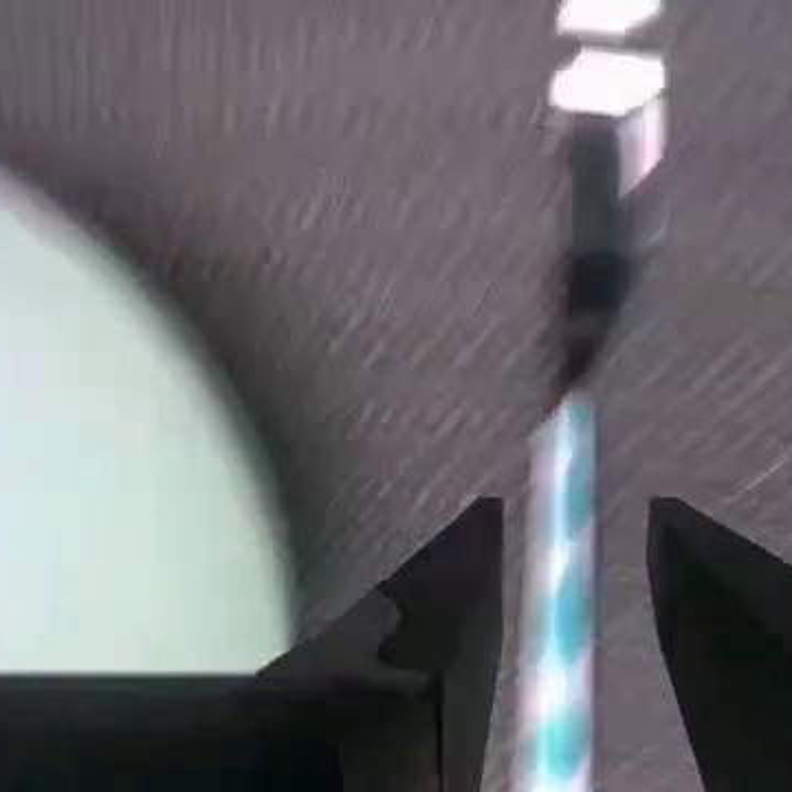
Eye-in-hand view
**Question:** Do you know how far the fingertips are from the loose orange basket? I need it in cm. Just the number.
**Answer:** not visible

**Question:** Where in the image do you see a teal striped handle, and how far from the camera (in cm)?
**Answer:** (566,606), 17.9 cm

